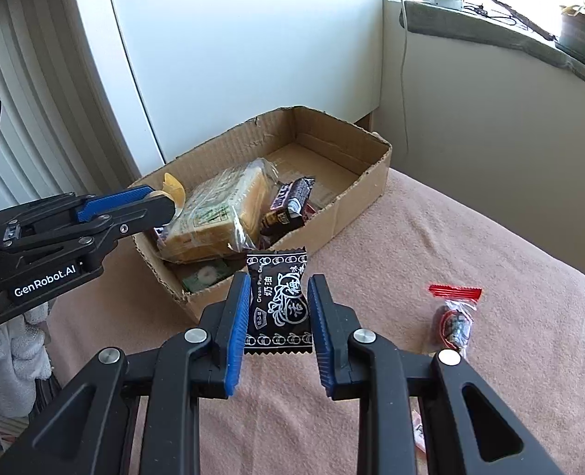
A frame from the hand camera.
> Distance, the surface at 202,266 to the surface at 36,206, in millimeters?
160 mm
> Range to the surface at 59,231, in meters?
0.111 m
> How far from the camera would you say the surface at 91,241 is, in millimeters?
107 mm
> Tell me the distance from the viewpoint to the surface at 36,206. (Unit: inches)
5.5 in
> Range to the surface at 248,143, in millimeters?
350 mm
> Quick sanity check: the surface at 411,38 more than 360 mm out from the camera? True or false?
True
